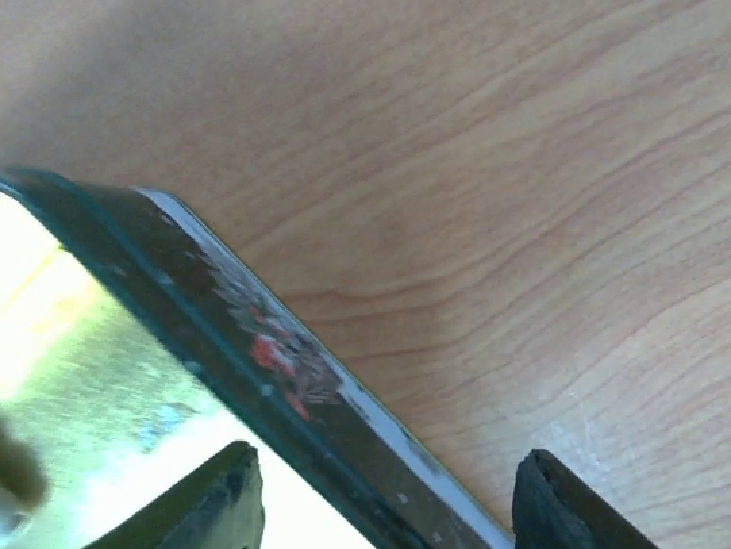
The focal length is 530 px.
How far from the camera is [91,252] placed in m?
0.079

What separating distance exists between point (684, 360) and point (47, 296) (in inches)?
6.32

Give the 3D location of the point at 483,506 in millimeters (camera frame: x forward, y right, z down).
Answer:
(135, 31, 60)

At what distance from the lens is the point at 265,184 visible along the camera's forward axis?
13.1 centimetres

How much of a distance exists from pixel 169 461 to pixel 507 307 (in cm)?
9.5

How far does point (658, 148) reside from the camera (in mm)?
123

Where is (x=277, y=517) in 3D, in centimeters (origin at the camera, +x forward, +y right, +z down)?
(13.6, -2.3, 6.3)

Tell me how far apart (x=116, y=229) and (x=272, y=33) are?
6.7 cm

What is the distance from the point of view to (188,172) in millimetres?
132

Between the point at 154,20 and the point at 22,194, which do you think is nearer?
the point at 22,194

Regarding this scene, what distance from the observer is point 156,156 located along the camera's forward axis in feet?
0.433

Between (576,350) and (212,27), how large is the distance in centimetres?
11.8

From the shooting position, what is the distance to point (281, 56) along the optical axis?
128 millimetres

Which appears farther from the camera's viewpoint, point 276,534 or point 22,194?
point 276,534

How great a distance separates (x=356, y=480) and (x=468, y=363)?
0.055 metres

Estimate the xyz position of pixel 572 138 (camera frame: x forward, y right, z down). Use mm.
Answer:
(125, 49, -32)

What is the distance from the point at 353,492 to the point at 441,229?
0.222 feet

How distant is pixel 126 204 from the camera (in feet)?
0.311

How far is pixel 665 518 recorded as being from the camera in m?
0.132

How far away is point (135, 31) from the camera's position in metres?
0.129
